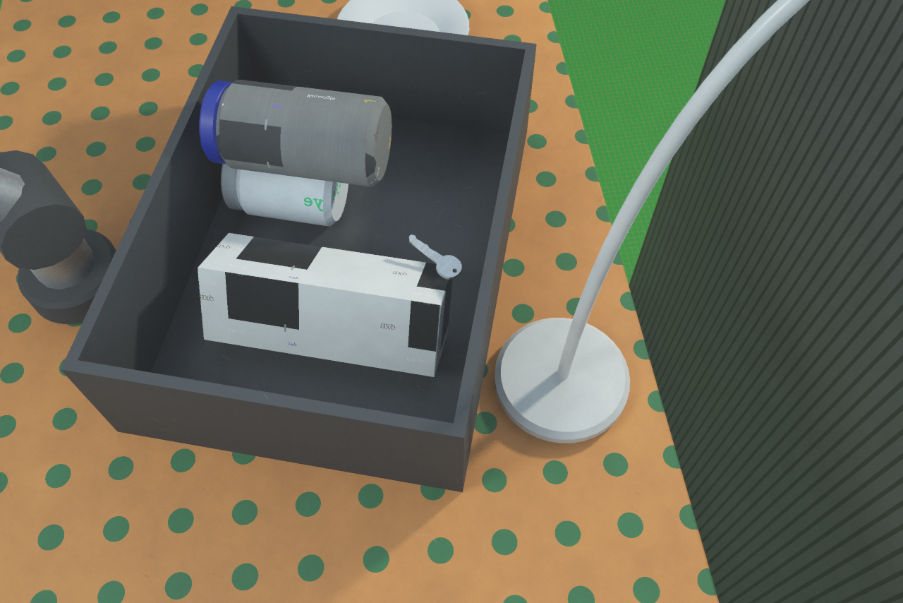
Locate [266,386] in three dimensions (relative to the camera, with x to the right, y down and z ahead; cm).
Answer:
(-16.3, 7.5, 72.8)

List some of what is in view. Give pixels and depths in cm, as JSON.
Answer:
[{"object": "jar", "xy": [296, 131], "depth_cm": 69.0}, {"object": "key", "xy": [441, 262], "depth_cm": 70.0}]

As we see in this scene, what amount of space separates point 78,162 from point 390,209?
33.3 cm

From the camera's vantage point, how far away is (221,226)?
0.817m

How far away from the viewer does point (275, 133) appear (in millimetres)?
693

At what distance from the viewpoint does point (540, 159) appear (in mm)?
864

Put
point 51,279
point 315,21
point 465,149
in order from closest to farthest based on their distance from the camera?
point 51,279, point 315,21, point 465,149

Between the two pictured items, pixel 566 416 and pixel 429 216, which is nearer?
pixel 566 416

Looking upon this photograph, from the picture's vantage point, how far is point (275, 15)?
2.632 ft

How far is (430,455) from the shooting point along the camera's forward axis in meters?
0.621

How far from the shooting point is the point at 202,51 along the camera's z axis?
3.111 ft

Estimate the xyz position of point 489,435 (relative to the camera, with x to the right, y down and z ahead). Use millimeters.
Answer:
(33, 114, 707)

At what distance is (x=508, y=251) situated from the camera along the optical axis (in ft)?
2.641

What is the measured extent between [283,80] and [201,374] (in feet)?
1.081

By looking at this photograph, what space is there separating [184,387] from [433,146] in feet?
1.288

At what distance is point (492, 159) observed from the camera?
86.1 centimetres

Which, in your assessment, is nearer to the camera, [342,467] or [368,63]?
[342,467]

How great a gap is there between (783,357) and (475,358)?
0.697 m
